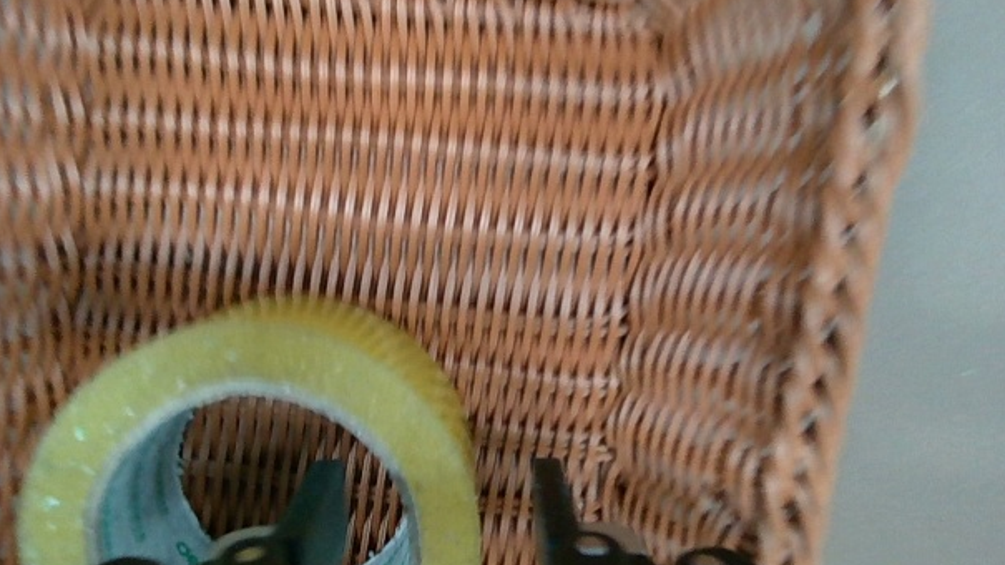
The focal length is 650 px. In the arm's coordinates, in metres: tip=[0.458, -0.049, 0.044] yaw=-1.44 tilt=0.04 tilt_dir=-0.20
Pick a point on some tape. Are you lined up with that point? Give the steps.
Tape: pixel (103, 497)
Going straight down, the gripper lands at: (436, 492)
Error right in the image ~ -0.084 m
Error up in the image ~ 0.000 m
Image right, in the arm's axes = (cos(yaw), sin(yaw)) = (cos(-1.44), sin(-1.44)) = (0.130, -0.991)
Image up, in the arm's axes = (-sin(yaw), cos(yaw)) = (0.991, 0.130)
Move = error right * image right + error up * image up = -0.084 * (0.130, -0.991) + 0.000 * (0.991, 0.130) = (-0.011, 0.083) m
Target = tip + move = (0.458, -0.049) + (-0.011, 0.083) = (0.447, 0.034) m
Length of the move = sqrt((-0.011)**2 + 0.083**2) = 0.084 m
Lined up (within 0.02 m)? 0.084 >= 0.02, so no
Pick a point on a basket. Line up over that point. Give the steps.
Basket: pixel (572, 115)
Going straight down, the gripper lands at: (436, 492)
Error right in the image ~ 0.041 m
Error up in the image ~ 0.100 m
Image right, in the arm's axes = (cos(yaw), sin(yaw)) = (cos(-1.44), sin(-1.44)) = (0.130, -0.991)
Image up, in the arm's axes = (-sin(yaw), cos(yaw)) = (0.991, 0.130)
Move = error right * image right + error up * image up = 0.041 * (0.130, -0.991) + 0.100 * (0.991, 0.130) = (0.104, -0.028) m
Target = tip + move = (0.458, -0.049) + (0.104, -0.028) = (0.562, -0.077) m
Length of the move = sqrt(0.104**2 + (-0.028)**2) = 0.108 m
Lined up before moving (within 0.02 m)? 0.108 >= 0.02, so no
